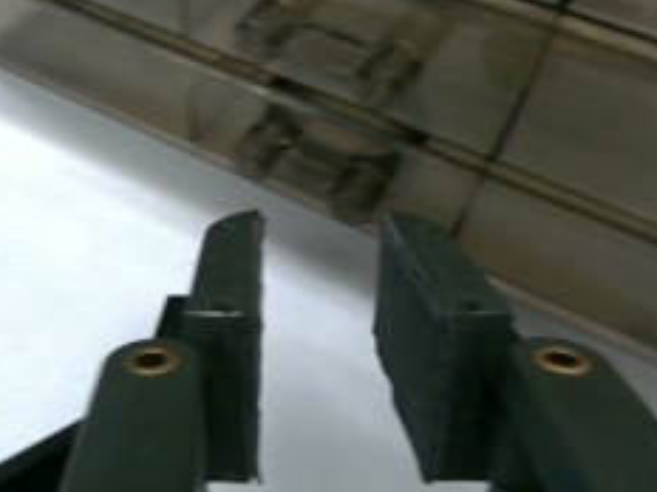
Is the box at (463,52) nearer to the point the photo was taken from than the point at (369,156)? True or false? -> True.
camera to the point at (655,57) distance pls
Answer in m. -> 0.096 metres or so.
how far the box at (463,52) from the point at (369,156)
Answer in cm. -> Around 3.5 centimetres, point to point.
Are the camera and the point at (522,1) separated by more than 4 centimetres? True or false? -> True.
